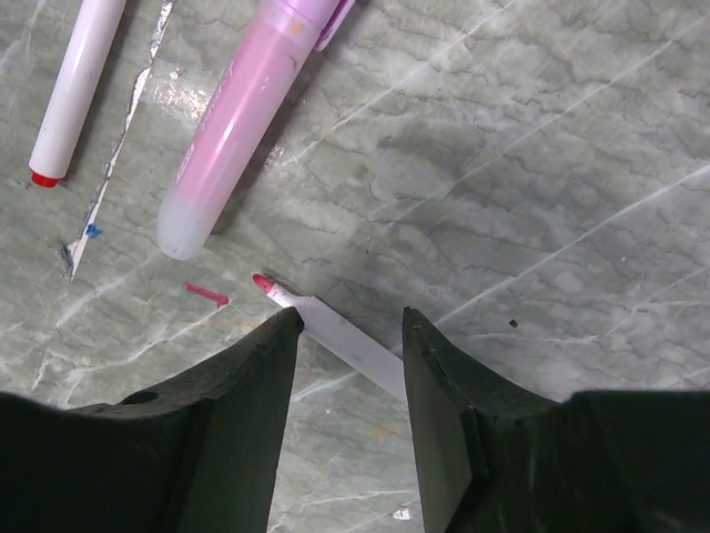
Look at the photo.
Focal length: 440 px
1. How far into the scene is the thick lilac-pink highlighter at (239,122), counting from the camera? No need to be exact.
That's 12 cm.
2. How far into the scene is the tiny red fragment at (208,294), counting from the camera? No need to be exact.
That's 16 cm.
3. Find the left/right offset of the thick lilac-pink highlighter at (239,122) relative to the tips of the gripper. No need to be exact.
3 cm left, more or less.
4. State the lateral offset of the tiny red fragment at (208,294) with respect to the gripper tips. No need to be exact.
Best guess: 5 cm left.
